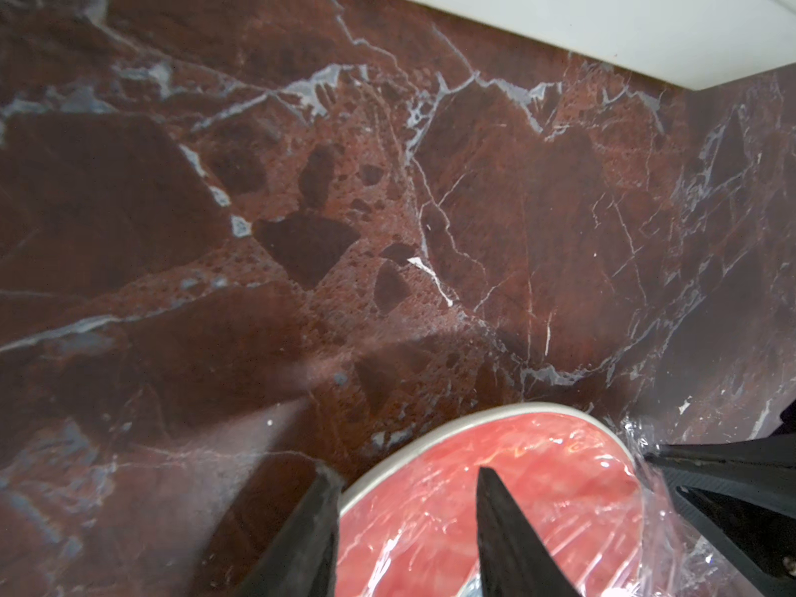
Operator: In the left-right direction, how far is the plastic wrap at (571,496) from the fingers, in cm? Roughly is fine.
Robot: That's 8 centimeters to the right.
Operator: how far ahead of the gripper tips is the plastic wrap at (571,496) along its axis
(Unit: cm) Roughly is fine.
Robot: The plastic wrap at (571,496): 4 centimeters.
